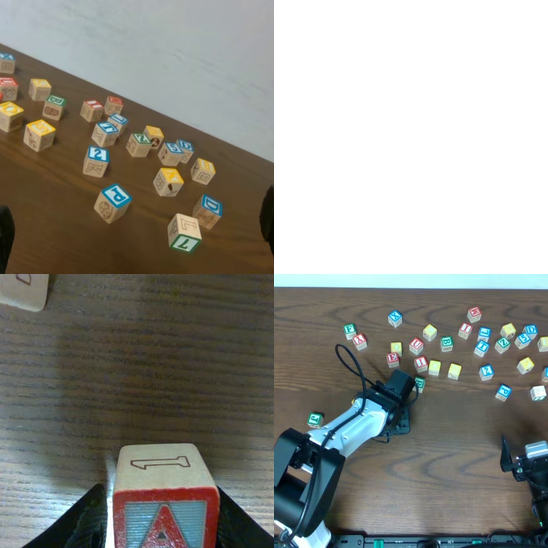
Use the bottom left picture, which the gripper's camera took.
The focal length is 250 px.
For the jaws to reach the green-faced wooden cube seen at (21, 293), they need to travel 3.3 cm to the left, 7.2 cm up and 0.1 cm back.
